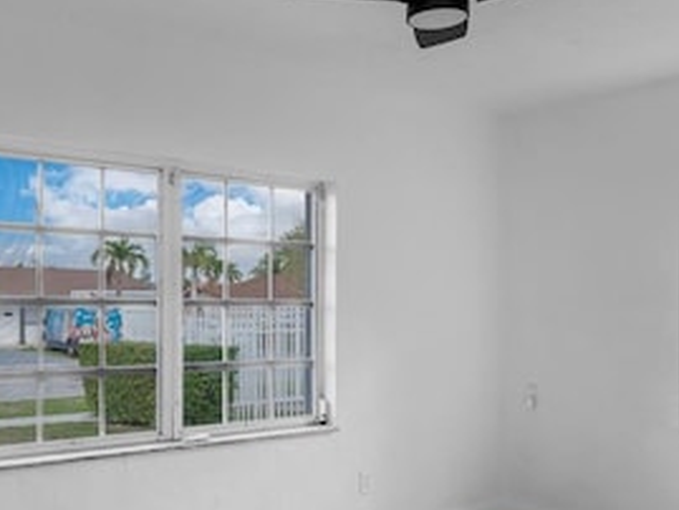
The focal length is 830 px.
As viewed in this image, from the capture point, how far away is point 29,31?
136 inches

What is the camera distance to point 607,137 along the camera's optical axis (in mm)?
5219

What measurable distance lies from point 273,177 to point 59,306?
54.5 inches

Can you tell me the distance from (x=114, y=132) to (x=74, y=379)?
3.75 feet

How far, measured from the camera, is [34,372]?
11.4 feet

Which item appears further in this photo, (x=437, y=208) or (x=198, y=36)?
(x=437, y=208)

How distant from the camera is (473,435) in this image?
5.42 m

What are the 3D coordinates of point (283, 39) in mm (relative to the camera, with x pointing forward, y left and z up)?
(4079, 287, 1037)

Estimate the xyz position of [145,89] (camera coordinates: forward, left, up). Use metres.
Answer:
(3.83, 0.92, 0.77)

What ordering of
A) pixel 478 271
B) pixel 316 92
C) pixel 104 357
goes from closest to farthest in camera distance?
pixel 104 357 < pixel 316 92 < pixel 478 271

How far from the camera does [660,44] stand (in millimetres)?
4339

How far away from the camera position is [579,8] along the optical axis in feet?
12.6

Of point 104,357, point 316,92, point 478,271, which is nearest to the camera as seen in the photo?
point 104,357

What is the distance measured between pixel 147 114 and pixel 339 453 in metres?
2.11

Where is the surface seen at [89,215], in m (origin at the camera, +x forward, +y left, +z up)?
(3.70, 1.15, 0.18)

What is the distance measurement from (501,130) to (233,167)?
2204mm

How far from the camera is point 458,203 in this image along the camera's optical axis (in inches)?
213

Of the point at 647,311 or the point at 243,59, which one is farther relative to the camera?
the point at 647,311

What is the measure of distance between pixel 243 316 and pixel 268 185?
718 millimetres

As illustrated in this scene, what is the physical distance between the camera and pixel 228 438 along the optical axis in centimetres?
408

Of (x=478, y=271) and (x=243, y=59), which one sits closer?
(x=243, y=59)

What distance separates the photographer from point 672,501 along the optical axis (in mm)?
4827

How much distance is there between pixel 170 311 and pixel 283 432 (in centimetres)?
94
